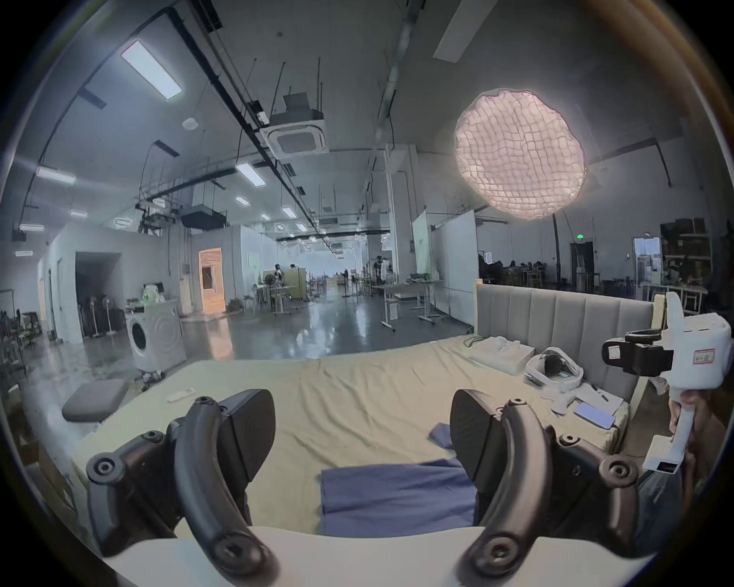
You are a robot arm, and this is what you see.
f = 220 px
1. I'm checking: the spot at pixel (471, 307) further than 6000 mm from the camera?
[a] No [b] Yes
a
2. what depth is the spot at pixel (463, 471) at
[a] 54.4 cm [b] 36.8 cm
b
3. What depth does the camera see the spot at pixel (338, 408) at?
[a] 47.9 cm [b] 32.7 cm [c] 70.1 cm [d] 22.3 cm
c
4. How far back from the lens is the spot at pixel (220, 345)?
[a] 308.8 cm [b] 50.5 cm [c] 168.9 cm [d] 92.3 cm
a
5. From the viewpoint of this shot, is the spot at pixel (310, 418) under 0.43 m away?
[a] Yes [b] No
b
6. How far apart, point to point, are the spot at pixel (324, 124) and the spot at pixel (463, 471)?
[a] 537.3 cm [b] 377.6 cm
b
